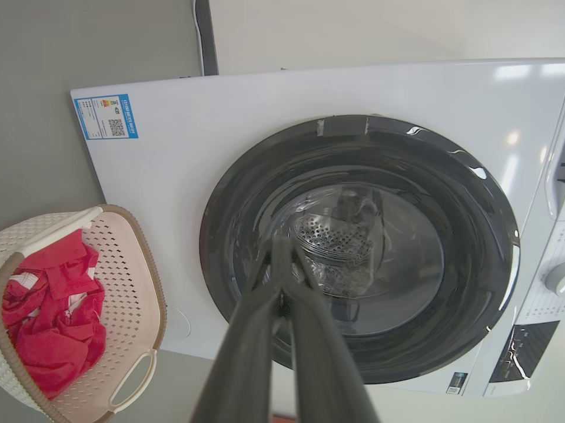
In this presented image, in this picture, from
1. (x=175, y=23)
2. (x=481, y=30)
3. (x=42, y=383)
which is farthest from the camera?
(x=175, y=23)

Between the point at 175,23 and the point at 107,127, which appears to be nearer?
the point at 107,127

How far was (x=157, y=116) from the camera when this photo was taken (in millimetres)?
468

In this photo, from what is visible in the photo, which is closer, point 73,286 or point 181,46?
point 73,286

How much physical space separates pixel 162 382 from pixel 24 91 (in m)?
0.698

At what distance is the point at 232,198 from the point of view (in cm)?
48.1

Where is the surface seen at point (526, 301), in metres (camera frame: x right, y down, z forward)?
(0.420, 0.154, 0.480)

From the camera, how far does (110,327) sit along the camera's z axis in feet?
1.753

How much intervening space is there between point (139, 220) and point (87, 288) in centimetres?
14.5

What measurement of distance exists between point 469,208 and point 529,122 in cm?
13.4

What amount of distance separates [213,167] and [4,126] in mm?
295

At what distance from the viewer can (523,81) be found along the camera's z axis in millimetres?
365

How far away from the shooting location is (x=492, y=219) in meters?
0.412

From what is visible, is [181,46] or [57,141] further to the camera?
[181,46]

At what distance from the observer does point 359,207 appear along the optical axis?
49.5cm

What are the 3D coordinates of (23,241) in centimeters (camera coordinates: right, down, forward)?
(-29.8, 3.4, 33.1)

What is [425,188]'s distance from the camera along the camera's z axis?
424mm

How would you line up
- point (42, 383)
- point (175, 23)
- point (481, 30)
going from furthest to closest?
point (175, 23)
point (481, 30)
point (42, 383)

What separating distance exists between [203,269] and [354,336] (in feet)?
1.040

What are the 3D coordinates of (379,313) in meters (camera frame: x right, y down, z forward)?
(0.185, 0.193, 0.541)

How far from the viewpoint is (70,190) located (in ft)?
1.662

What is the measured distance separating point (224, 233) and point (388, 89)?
334 millimetres

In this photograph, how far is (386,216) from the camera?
1.580ft
